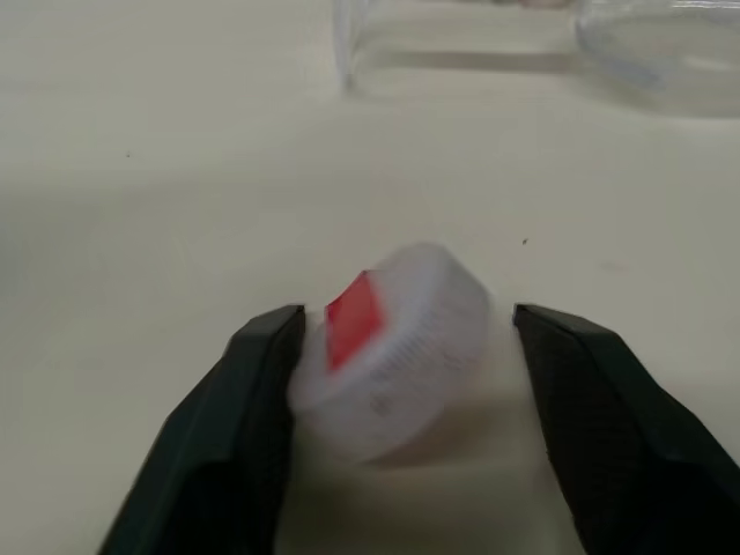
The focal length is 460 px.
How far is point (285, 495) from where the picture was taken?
7.7 cm

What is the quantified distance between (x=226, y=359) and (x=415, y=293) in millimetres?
32

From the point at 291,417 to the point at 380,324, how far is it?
0.024 m

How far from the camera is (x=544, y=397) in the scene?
0.082 metres

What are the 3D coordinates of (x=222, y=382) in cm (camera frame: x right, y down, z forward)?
(-2.1, 1.5, 6.7)

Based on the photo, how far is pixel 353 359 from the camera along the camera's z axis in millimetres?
73

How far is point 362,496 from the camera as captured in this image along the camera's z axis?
79mm

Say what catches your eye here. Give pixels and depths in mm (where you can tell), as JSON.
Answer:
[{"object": "table", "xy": [138, 174]}, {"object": "bottle cap", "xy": [389, 346], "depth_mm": 71}]

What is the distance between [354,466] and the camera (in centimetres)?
8.2

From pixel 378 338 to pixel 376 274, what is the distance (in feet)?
0.044

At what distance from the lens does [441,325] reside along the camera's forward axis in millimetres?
75

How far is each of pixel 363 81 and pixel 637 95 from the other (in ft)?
0.338

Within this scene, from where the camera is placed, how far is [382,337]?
72 millimetres

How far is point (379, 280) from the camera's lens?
79 millimetres

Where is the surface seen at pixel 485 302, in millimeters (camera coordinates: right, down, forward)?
(24, 5, 89)
